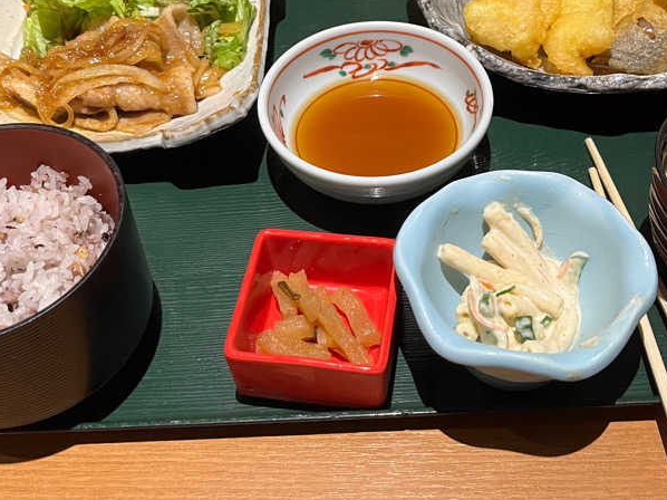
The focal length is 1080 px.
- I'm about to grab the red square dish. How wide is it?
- 7.1 centimetres
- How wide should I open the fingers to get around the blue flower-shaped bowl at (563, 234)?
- 10.6 centimetres
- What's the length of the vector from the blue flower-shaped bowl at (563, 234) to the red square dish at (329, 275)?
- 10.2 centimetres
